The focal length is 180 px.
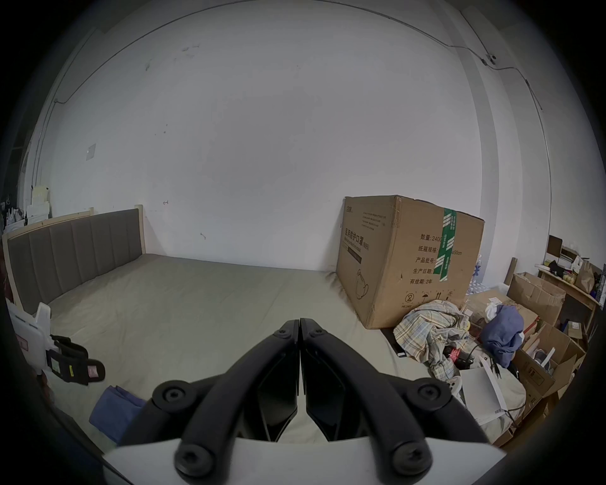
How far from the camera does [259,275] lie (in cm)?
98.5

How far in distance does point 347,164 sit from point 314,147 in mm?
231

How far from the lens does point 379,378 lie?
4.9 cm

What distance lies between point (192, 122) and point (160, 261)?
98.3 centimetres

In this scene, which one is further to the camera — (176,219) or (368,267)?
(176,219)

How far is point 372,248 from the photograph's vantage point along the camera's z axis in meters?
0.656

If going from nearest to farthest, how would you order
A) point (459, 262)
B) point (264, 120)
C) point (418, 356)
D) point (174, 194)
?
point (418, 356), point (459, 262), point (264, 120), point (174, 194)

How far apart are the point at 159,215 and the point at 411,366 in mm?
1638

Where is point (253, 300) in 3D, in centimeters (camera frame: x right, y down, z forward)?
(-21.5, 24.8, 73.1)

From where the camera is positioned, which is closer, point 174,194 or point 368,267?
point 368,267

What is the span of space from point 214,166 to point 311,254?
85.9 cm

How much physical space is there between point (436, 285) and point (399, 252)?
0.838ft

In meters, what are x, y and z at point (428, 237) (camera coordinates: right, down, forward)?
(0.435, -0.017, 0.525)

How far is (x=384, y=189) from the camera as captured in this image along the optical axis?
1.087m

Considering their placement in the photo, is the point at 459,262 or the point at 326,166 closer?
the point at 459,262

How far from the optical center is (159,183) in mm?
987

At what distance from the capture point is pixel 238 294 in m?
0.763

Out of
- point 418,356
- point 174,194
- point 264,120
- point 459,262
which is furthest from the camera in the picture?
point 174,194

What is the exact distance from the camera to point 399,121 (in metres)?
0.968

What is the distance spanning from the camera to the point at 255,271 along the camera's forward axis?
1040mm

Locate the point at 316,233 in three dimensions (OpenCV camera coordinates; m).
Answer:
(0.083, -0.060, 1.135)

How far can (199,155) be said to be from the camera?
0.973m

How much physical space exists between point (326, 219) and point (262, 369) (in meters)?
1.091
